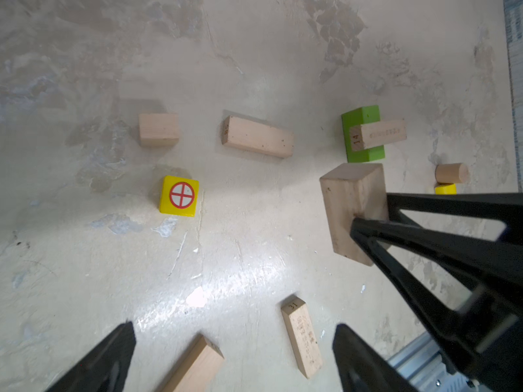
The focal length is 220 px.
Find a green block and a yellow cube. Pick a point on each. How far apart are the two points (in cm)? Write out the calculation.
Green block: at (365, 115), depth: about 25.7 cm
Yellow cube: at (179, 191), depth: about 18.4 cm
Gap across the image: about 21.6 cm
Depth gap = 25.7 - 18.4 = 7.3 cm
Straight-line distance = sqrt(gap across the image^2 + depth gap^2) = sqrt(21.6^2 + 7.3^2) = 22.8 cm
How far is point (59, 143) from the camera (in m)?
0.170
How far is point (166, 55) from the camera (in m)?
0.201
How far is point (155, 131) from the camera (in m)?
0.168
